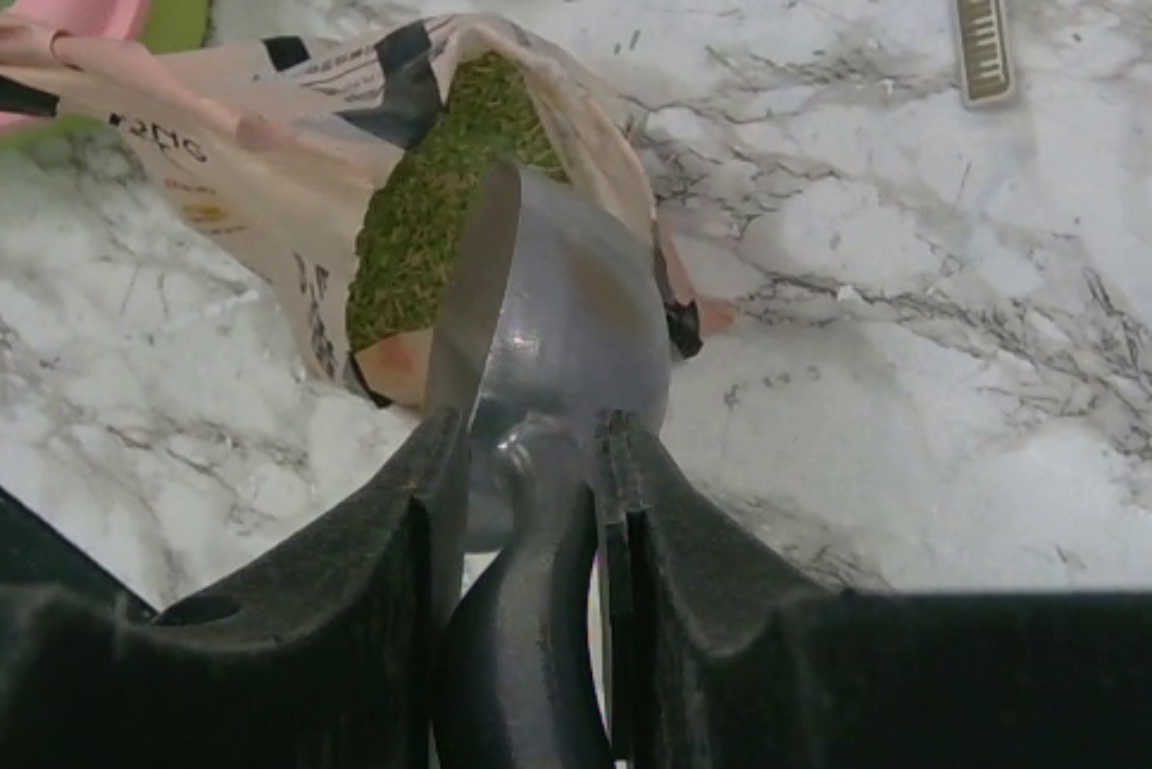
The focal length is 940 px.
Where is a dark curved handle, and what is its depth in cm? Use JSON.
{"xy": [529, 765], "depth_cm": 8.8}
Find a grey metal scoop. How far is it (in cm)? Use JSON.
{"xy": [551, 327], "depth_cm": 16.4}
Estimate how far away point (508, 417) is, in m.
0.159
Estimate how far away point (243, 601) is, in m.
0.074
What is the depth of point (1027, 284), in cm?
38.0
